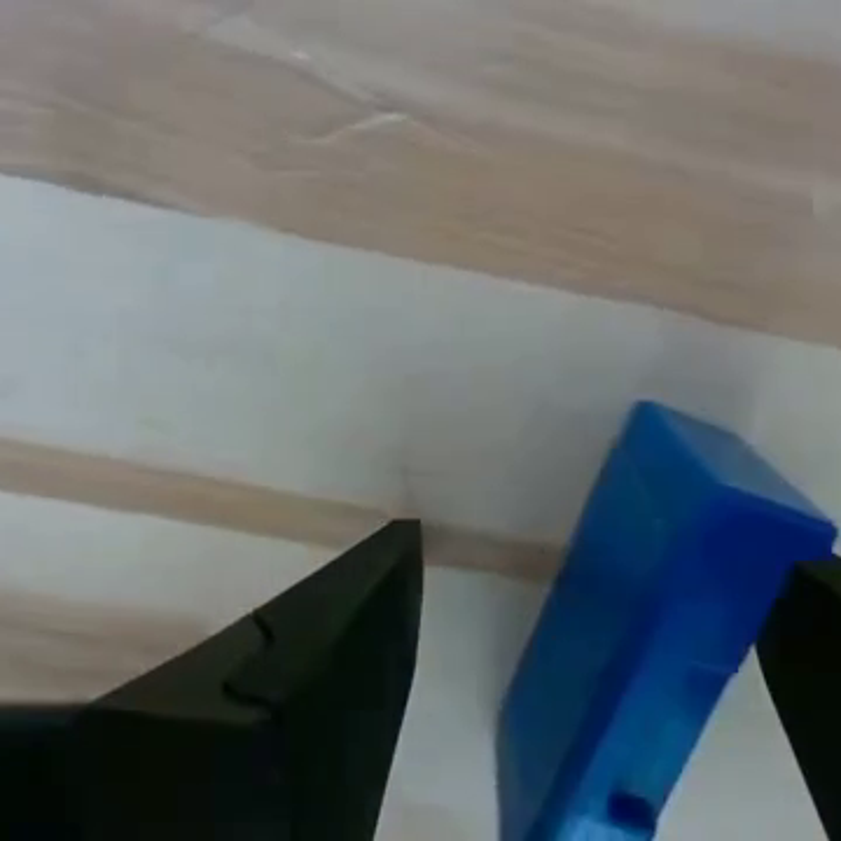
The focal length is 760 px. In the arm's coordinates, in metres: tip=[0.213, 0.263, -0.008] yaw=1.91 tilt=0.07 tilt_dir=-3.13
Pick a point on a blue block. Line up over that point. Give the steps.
Blue block: pixel (666, 610)
Spot straight below the gripper: (587, 552)
Offset right in the image ≈ 0.007 m
Offset up in the image ≈ 0.004 m
Image right, in the arm's axes = (cos(yaw), sin(yaw)) = (cos(1.91), sin(1.91)) = (-0.333, 0.943)
Image up, in the arm's axes = (-sin(yaw), cos(yaw)) = (-0.943, -0.333)
Move = offset right · image right + offset up · image up = 0.007 · (-0.333, 0.943) + 0.004 · (-0.943, -0.333) = (-0.006, 0.005) m
Target = tip + move = (0.213, 0.263) + (-0.006, 0.005) = (0.207, 0.268) m
Distance to move = √((-0.006)² + 0.005²) = 0.008 m
Already lined up (within 0.02 m)? 0.008 < 0.02, so yes
